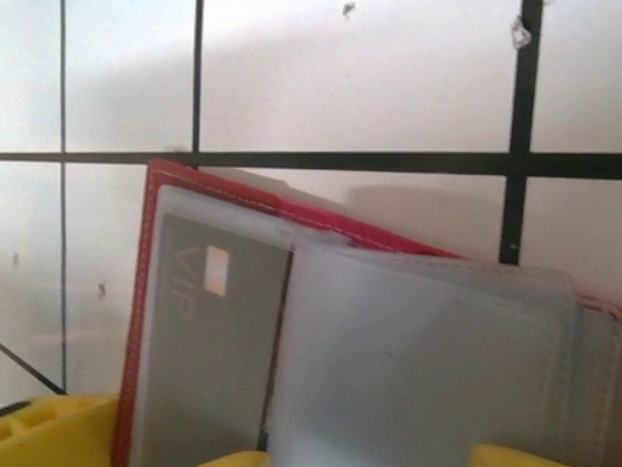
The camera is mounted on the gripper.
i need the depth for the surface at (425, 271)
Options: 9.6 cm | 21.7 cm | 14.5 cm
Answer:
9.6 cm
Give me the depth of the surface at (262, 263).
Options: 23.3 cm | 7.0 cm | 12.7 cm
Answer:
12.7 cm
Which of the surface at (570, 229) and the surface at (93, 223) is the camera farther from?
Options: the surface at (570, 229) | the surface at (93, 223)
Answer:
the surface at (93, 223)
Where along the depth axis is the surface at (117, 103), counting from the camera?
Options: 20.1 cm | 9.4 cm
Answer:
20.1 cm
